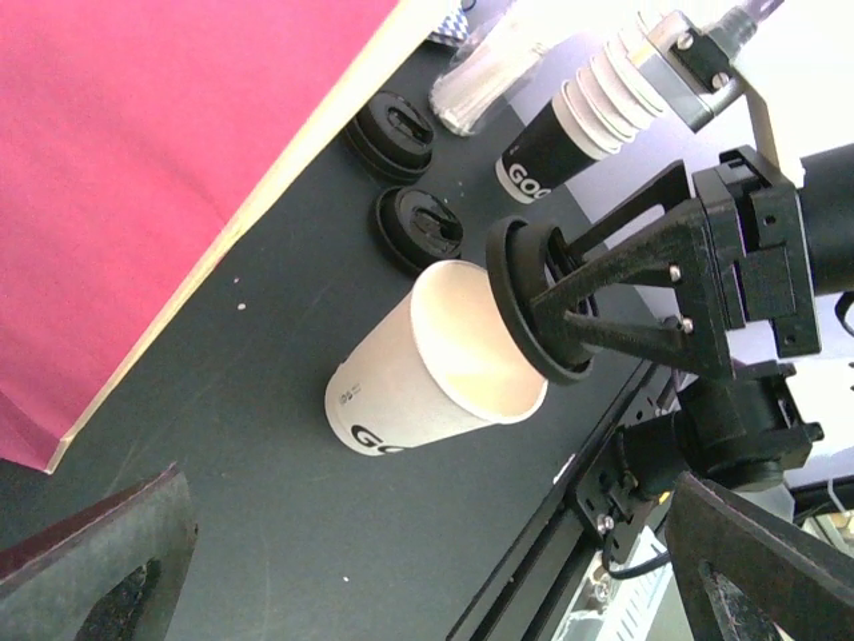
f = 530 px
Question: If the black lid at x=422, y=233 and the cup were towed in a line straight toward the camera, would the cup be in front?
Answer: Yes.

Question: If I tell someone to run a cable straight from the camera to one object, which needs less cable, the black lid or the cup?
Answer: The cup.

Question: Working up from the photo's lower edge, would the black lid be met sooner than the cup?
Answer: No.

